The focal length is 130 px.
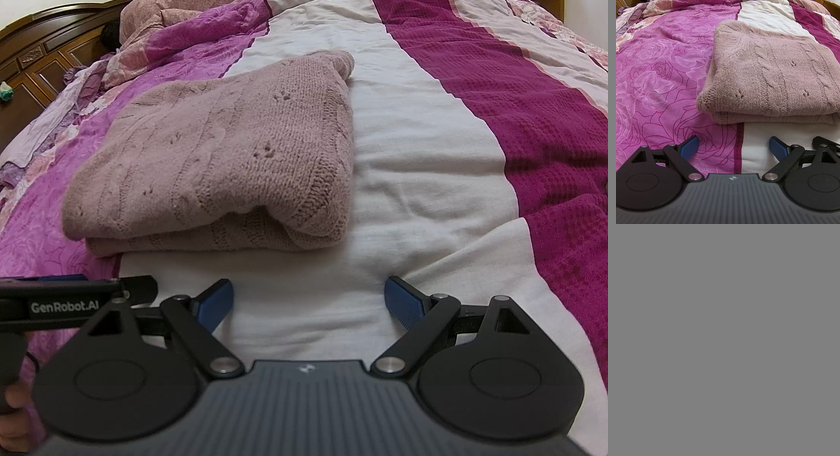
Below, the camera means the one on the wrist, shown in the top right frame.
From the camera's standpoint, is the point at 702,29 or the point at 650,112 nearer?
the point at 650,112

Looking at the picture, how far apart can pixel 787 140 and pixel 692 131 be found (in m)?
0.121

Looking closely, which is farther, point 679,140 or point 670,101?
point 670,101

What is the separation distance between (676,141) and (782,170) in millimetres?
128

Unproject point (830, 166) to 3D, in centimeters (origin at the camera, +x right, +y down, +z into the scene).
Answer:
(6.1, 3.4, 5.4)

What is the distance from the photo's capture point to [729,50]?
5.51 inches

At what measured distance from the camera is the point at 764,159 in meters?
0.134

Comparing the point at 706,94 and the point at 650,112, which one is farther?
the point at 650,112

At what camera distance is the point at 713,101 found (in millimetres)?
121

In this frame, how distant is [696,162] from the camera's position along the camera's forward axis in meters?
0.135

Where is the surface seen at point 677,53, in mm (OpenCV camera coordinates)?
(-104, -118, 230)

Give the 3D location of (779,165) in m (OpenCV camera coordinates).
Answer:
(0.031, 0.032, 0.068)

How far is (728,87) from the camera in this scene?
0.118 meters

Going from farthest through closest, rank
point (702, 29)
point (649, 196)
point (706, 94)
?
point (702, 29) → point (706, 94) → point (649, 196)

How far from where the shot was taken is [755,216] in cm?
3.6

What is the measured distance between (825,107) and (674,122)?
18.9 centimetres

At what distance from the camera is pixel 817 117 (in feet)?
0.461

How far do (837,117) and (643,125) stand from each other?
276 millimetres

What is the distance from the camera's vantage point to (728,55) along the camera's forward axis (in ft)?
0.433

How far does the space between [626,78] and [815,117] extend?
32.7 centimetres

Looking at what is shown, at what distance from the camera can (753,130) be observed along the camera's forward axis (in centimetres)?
15.5

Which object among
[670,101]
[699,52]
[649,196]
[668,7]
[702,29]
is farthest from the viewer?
[668,7]

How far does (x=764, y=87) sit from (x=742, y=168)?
8.9 centimetres
